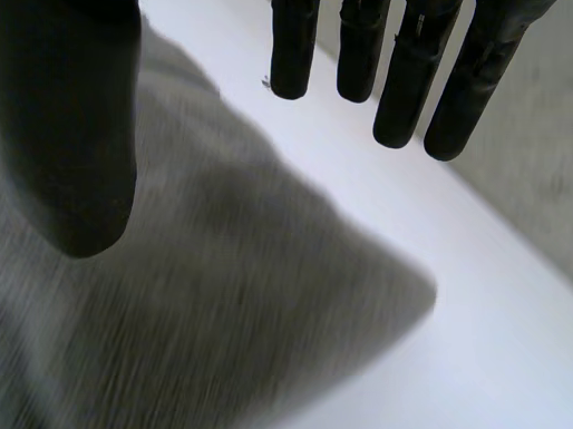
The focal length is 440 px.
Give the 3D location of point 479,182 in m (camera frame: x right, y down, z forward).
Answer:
(0.255, -0.043, 0.577)

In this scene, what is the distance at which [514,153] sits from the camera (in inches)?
21.51

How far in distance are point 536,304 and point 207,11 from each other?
0.524 m

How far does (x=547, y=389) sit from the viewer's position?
1.108ft

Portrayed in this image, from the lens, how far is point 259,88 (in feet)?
1.570

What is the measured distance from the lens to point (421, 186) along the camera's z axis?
509 mm

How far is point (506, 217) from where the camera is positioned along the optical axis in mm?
566

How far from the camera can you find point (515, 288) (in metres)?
0.444

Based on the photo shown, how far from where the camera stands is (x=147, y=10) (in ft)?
1.660

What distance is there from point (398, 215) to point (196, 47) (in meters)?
0.286

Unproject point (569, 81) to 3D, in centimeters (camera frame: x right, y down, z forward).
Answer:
(32.5, -15.2, 49.8)

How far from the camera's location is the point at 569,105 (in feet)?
1.647

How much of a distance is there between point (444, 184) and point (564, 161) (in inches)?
5.45

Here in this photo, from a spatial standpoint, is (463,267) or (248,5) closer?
(463,267)

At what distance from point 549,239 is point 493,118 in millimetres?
165

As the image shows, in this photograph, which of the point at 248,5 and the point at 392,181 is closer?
the point at 392,181

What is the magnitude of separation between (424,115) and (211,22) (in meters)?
0.310

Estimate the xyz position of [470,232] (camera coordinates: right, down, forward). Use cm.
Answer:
(20.6, 2.0, 48.9)

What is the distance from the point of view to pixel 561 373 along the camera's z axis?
0.366m

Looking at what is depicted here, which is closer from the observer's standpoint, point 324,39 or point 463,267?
point 463,267

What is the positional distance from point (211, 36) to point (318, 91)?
0.146m
